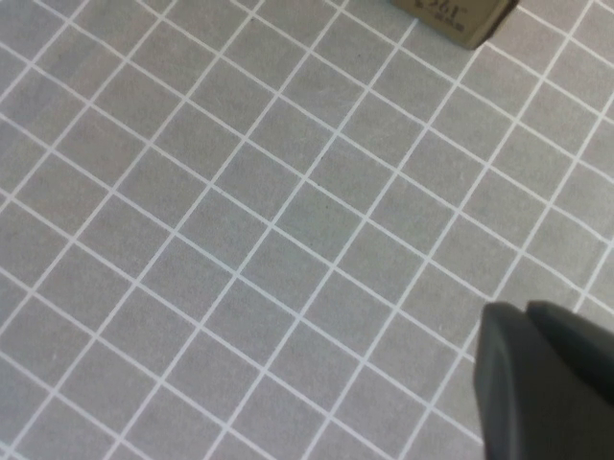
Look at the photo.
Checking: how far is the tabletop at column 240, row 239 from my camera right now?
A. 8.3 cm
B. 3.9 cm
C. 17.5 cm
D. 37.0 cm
D
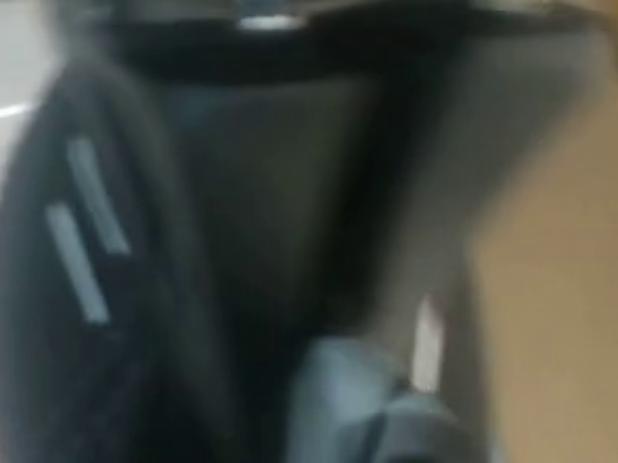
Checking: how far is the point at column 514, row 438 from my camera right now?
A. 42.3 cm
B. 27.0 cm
A
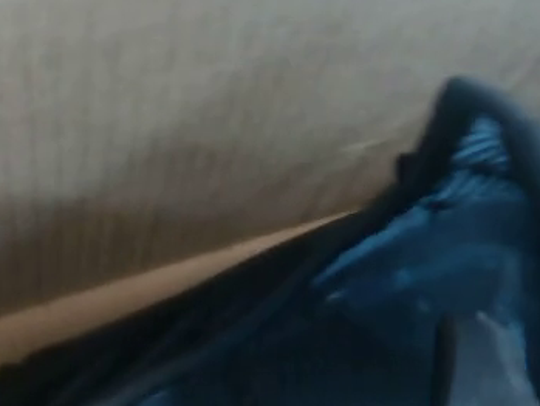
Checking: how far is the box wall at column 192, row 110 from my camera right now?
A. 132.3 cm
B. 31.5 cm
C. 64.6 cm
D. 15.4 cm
D
